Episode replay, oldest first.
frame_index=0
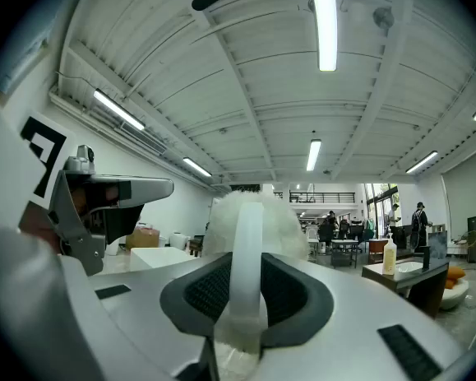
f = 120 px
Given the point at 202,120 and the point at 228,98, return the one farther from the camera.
the point at 202,120
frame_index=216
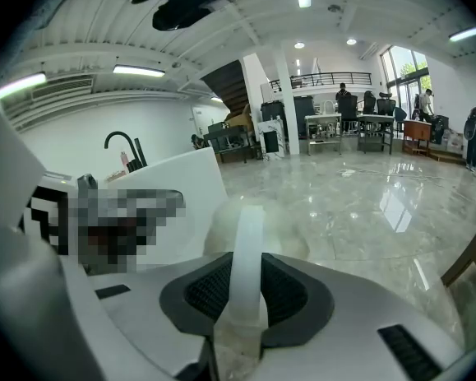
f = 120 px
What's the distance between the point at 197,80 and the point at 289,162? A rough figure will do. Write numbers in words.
three hundred sixty-nine centimetres
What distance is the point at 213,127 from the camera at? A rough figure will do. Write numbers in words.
three hundred thirty-nine centimetres
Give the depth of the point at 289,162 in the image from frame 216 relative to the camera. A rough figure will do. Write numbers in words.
two hundred thirteen centimetres
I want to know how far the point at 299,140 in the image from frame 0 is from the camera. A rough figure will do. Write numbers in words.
two hundred thirty-two centimetres
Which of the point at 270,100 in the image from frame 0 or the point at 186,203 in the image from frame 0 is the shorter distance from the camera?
the point at 270,100 in the image from frame 0
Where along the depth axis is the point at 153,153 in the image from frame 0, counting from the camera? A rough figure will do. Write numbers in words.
three hundred thirteen centimetres
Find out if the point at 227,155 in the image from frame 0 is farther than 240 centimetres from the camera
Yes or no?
yes
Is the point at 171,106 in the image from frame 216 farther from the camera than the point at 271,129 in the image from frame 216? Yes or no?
yes
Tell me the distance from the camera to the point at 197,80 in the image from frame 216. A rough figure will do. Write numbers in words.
three hundred one centimetres
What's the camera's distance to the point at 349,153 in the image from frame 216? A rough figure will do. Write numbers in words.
one hundred ninety centimetres
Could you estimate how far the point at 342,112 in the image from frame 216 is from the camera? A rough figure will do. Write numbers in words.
two hundred six centimetres
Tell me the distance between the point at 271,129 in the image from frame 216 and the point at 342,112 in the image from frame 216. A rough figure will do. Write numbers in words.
one hundred ninety centimetres
